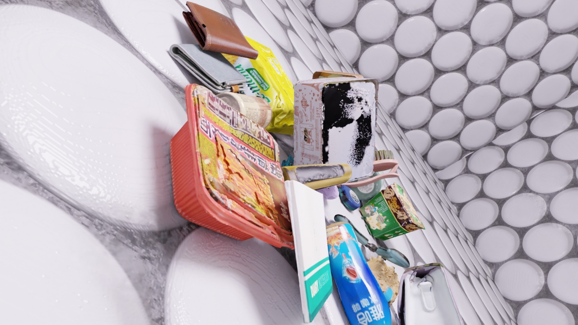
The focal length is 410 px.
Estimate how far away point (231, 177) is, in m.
0.44
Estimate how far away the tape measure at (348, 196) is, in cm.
93.2
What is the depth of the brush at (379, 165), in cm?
94.7
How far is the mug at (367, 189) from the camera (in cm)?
103.6
